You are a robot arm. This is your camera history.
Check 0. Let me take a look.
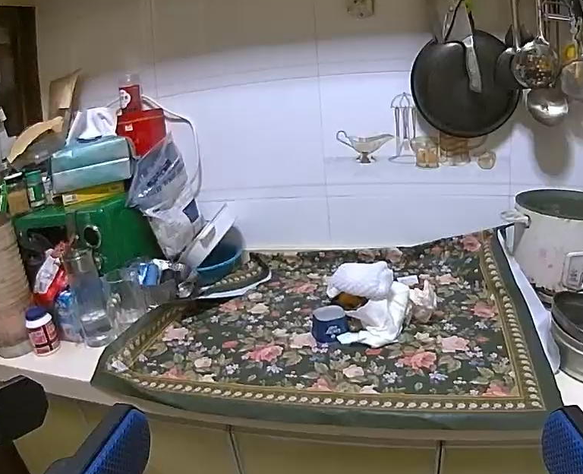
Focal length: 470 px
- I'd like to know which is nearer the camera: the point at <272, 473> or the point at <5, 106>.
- The point at <272, 473> is closer to the camera.
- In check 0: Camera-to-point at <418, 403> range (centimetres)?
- About 59.7 cm.
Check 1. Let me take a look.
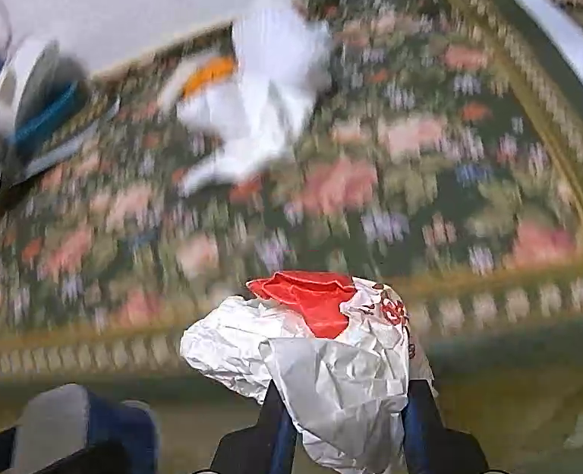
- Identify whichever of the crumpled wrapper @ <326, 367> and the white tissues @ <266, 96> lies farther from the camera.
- The white tissues are more distant.
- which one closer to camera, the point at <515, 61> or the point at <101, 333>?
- The point at <101, 333>, it seems.
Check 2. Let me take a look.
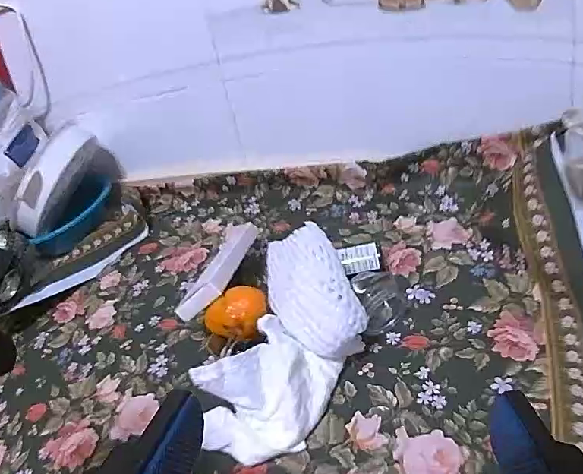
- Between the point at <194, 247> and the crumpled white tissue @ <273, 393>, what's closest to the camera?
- The crumpled white tissue @ <273, 393> is closer.
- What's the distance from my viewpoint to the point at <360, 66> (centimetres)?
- Around 52.5 cm.
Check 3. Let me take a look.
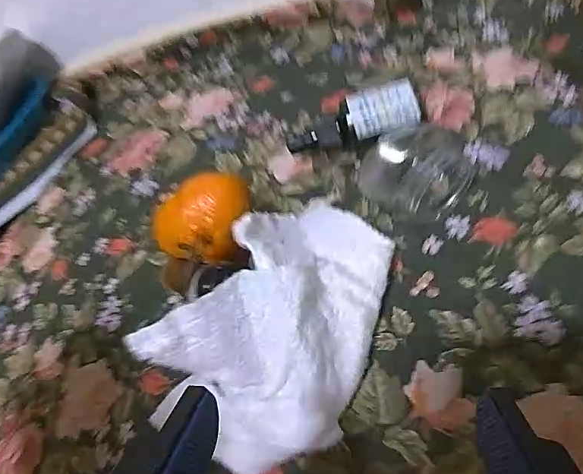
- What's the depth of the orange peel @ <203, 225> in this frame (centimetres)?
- Close to 23.2 cm.
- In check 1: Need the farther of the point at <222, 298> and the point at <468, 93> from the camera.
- The point at <468, 93> is further.
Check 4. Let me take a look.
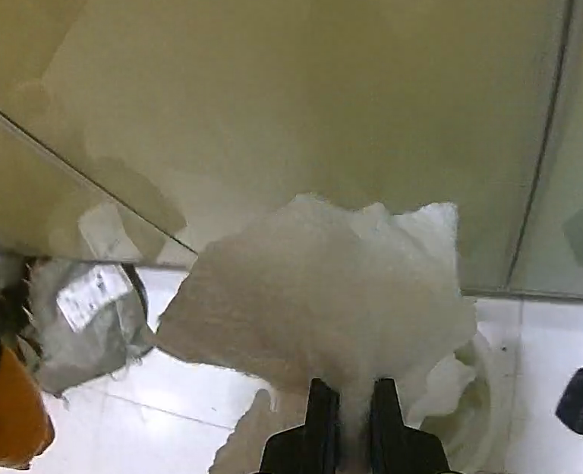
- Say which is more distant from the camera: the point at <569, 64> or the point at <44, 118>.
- Looks like the point at <44, 118>.
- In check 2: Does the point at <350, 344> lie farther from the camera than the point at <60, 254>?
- No.
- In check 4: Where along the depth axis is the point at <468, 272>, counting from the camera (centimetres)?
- 41.0 cm, roughly.
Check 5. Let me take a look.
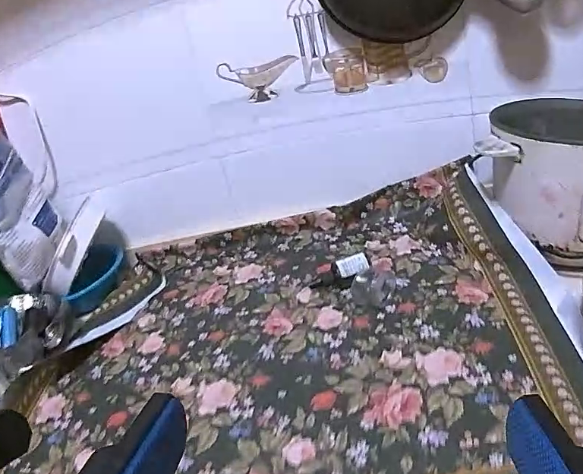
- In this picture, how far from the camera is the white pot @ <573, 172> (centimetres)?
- 48.6 cm.
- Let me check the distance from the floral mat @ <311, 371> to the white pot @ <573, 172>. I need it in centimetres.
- They're about 39.6 cm apart.
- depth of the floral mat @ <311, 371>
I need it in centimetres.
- 51.9 cm from the camera.
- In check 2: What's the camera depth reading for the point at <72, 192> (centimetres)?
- Its depth is about 67.3 cm.
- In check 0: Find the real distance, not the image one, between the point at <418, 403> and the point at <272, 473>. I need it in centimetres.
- 28.9 cm
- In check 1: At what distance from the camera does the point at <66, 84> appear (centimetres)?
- The depth is 72.3 cm.
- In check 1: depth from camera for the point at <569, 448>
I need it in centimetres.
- I'd say 16.2 cm.
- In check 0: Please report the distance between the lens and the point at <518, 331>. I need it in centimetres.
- 73.5 cm, roughly.
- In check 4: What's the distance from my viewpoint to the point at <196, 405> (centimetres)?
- The depth is 57.2 cm.
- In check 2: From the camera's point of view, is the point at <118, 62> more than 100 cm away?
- No.
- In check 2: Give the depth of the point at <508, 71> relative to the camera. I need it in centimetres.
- Roughly 46.9 cm.
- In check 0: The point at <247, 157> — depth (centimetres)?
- Its depth is about 114.2 cm.
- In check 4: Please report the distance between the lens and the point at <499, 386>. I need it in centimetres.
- The point at <499, 386> sits about 46.1 cm away.
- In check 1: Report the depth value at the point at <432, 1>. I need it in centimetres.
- The point at <432, 1> sits about 48.8 cm away.
